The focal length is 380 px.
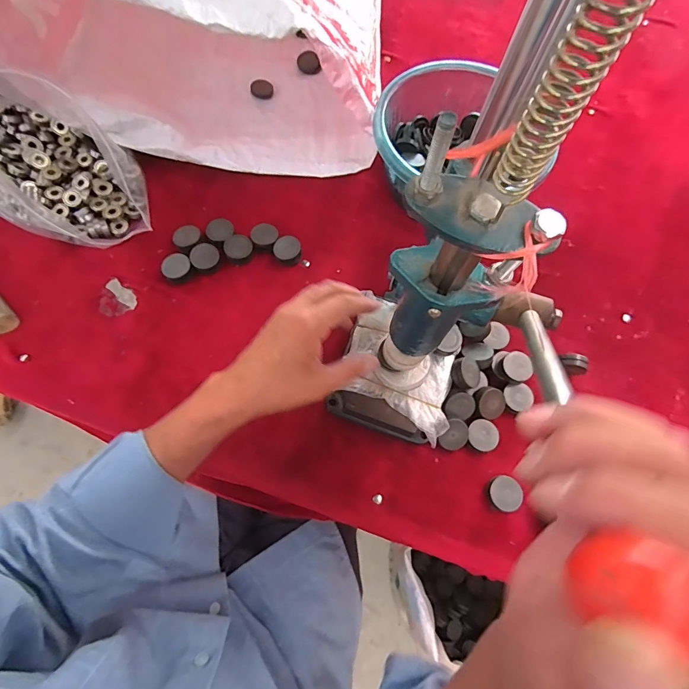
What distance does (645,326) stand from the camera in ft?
1.520

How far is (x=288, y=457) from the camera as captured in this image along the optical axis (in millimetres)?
398

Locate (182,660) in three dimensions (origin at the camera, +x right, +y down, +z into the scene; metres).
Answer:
(-0.136, 0.266, 0.322)

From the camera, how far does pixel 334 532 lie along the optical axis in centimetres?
45.7

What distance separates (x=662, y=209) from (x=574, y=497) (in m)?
0.593

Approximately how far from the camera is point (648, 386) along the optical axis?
1.441 ft

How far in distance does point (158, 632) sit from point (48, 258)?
1.392 feet

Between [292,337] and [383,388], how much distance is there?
129 millimetres

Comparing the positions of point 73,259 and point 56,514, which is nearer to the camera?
point 56,514

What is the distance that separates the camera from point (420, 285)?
23.1cm

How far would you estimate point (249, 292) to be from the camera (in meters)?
0.450

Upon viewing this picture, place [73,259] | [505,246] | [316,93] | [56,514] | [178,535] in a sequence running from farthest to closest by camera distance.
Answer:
[316,93], [73,259], [178,535], [56,514], [505,246]

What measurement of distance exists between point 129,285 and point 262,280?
0.157 meters

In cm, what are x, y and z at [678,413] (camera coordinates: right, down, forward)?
(37.3, 7.7, 42.8)

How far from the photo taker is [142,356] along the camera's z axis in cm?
42.6

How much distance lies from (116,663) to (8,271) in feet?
1.427

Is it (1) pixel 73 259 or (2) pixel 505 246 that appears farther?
(1) pixel 73 259

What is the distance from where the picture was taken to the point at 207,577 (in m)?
0.413

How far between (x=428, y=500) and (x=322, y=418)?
0.435ft

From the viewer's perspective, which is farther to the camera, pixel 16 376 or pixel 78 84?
pixel 78 84

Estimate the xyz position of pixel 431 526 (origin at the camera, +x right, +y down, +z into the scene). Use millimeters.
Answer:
(83, 174, 366)

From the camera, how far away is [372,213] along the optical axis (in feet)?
1.649

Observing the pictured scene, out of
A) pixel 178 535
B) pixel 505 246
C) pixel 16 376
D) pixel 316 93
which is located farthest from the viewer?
pixel 316 93
